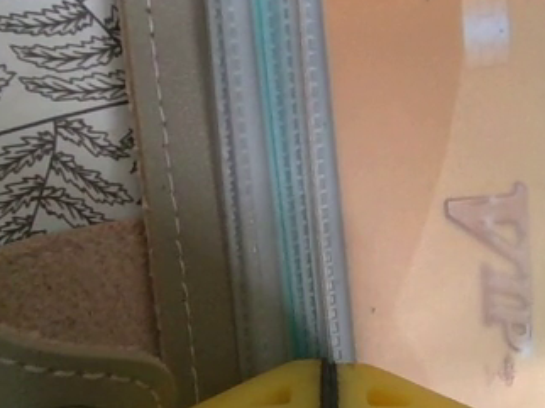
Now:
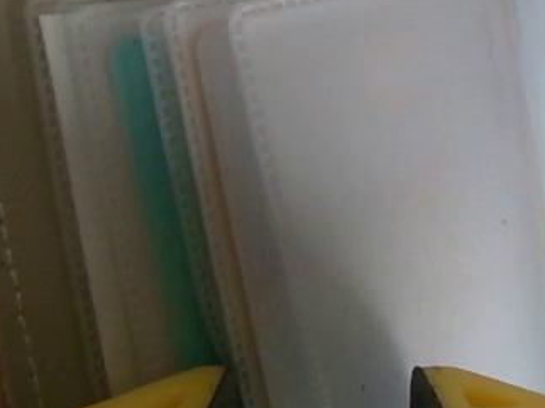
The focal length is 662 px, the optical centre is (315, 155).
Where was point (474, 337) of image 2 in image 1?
out of view
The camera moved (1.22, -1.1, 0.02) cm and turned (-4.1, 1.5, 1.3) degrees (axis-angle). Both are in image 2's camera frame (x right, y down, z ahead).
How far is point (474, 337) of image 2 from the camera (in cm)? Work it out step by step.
In image 1: out of view, so can't triangulate
Depth by eye ≈ 11.0 cm
